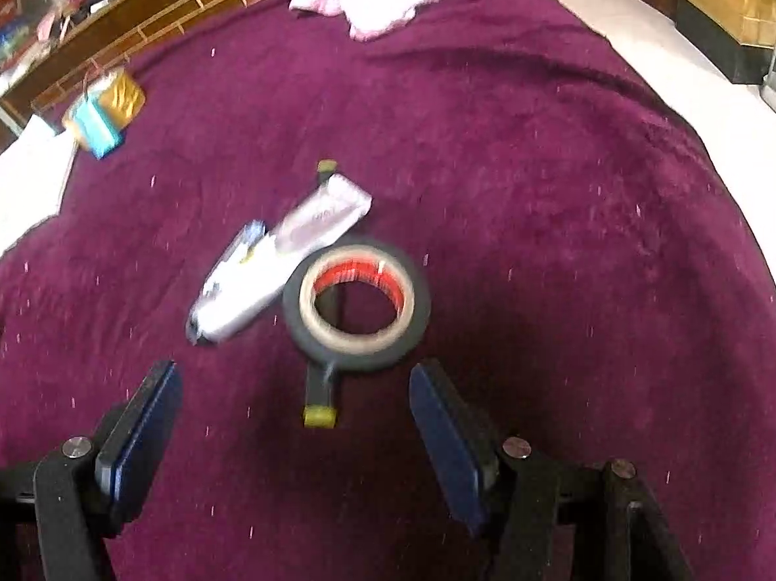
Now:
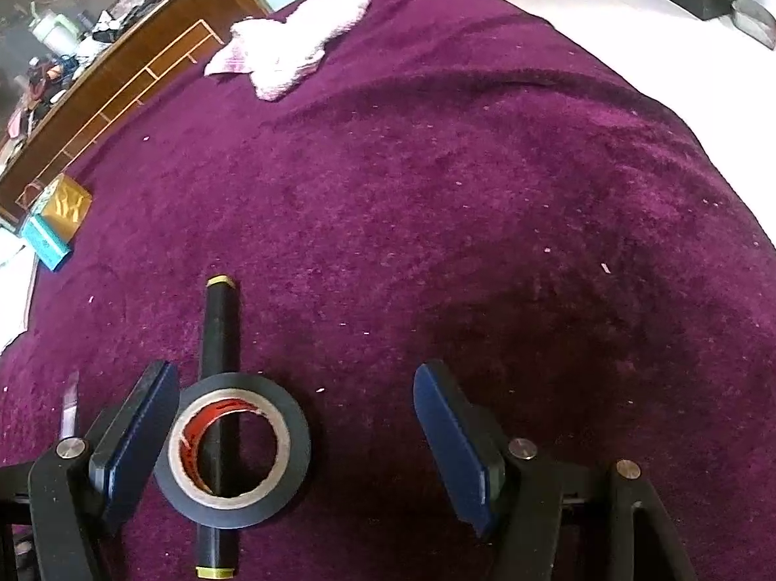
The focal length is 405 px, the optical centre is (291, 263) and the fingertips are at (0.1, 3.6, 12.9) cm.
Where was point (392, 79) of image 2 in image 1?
[484, 49]
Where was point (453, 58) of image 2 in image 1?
[535, 46]
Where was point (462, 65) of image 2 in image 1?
[544, 53]
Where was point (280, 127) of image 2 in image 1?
[374, 62]
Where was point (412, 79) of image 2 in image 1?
[502, 53]
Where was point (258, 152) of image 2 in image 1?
[351, 77]
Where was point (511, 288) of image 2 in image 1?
[573, 207]
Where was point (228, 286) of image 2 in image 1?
[330, 173]
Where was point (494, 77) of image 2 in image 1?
[568, 68]
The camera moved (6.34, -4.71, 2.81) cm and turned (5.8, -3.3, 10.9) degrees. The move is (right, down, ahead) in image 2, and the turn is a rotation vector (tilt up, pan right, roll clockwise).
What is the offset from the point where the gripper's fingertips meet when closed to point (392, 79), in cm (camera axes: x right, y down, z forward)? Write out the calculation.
In image 1: (484, 49)
Lens distortion: too large to triangulate
Estimated depth ≈ 21.8 cm
Right of the camera ≈ 6.0 cm
Down from the camera ≈ -10.9 cm
From the fingertips = (right, down, depth) - fingertips = (6.0, -10.9, 21.8) - (0.1, 3.6, 12.9) = (5.9, -14.5, 8.9) cm
Would closing now pinch that exact spot? no
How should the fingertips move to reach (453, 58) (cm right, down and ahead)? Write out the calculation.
In image 1: (535, 46)
Lens distortion: too large to triangulate
Estimated depth ≈ 20.2 cm
Right of the camera ≈ 9.5 cm
Down from the camera ≈ -12.0 cm
From the fingertips = (right, down, depth) - fingertips = (9.5, -12.0, 20.2) - (0.1, 3.6, 12.9) = (9.4, -15.6, 7.3) cm
Would closing now pinch that exact spot? no
